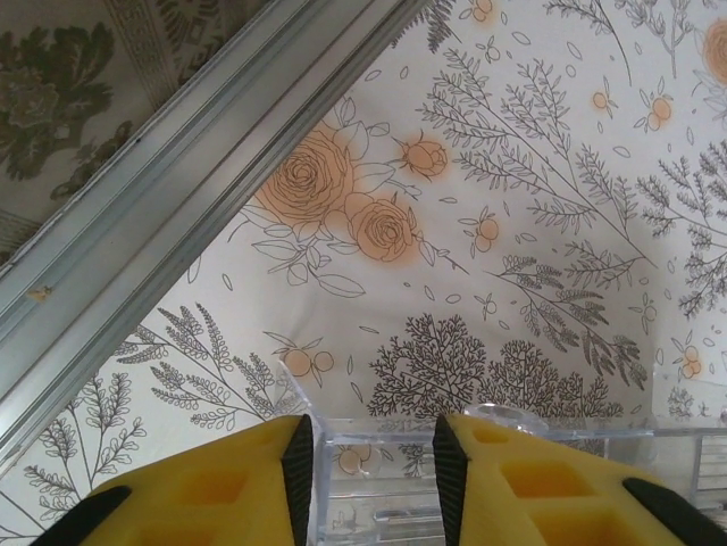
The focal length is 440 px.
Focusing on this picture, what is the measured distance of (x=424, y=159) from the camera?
0.201m

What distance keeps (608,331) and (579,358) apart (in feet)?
0.074

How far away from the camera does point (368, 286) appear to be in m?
0.192

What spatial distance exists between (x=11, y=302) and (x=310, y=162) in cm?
12.7

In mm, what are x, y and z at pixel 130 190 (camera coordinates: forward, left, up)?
(175, 94, 33)

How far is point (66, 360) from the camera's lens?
0.159 metres

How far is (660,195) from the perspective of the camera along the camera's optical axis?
242 millimetres

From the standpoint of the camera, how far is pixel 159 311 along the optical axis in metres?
0.168

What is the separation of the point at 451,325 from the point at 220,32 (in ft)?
0.575

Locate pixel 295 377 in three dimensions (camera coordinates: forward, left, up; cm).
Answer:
(18.1, 2.9, -4.2)

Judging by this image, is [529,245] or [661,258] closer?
[529,245]

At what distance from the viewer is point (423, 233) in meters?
0.200

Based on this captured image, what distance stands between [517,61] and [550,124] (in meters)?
0.035

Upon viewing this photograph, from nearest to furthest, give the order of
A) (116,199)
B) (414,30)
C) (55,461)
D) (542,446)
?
(542,446) < (55,461) < (116,199) < (414,30)

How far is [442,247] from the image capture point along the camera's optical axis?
202 mm

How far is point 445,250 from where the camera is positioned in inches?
7.99

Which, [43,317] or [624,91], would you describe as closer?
[43,317]

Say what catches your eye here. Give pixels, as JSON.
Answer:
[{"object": "clear box", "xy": [682, 456]}]
